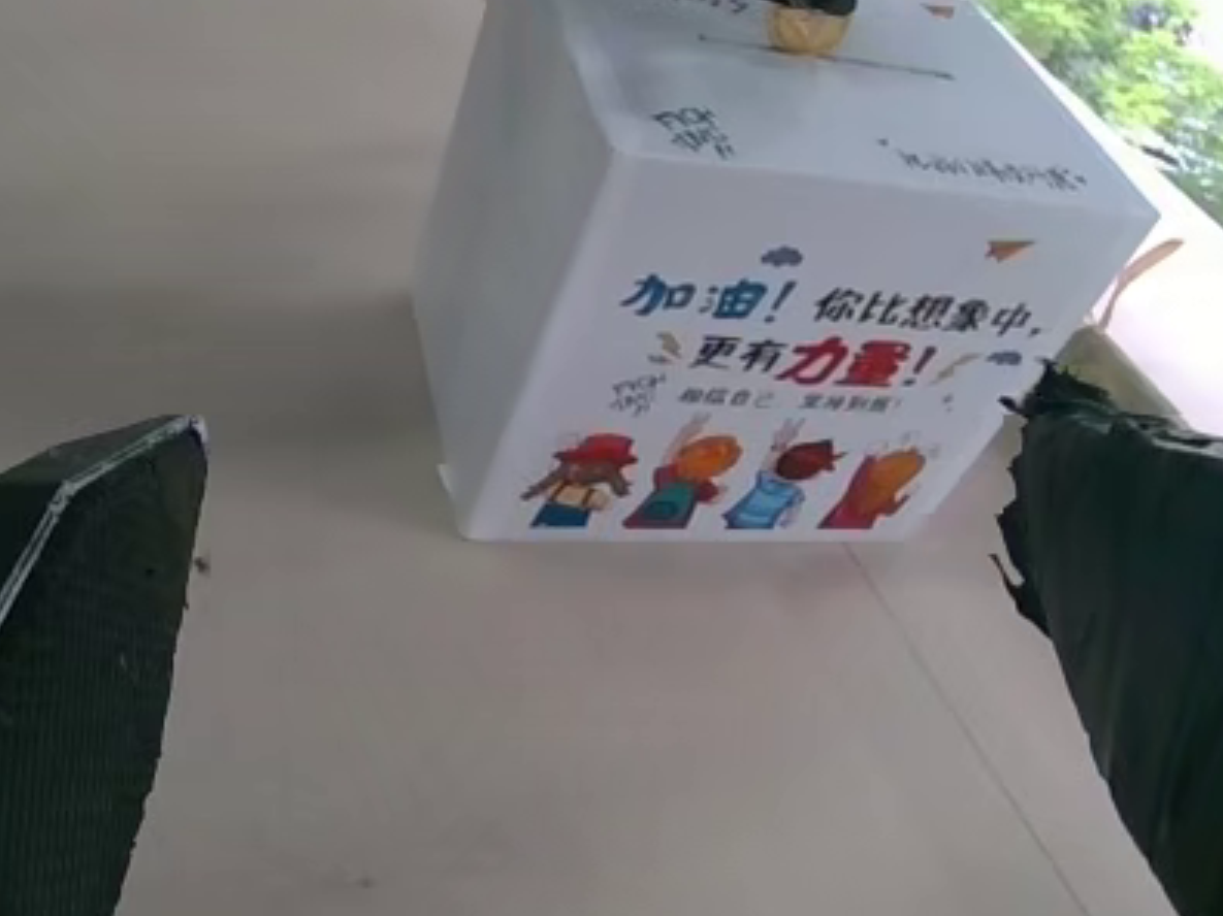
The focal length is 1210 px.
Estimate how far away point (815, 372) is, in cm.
39.4
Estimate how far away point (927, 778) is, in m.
0.37
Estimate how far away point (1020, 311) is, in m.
0.39
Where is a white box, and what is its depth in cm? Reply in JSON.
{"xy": [744, 286], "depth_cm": 36.5}
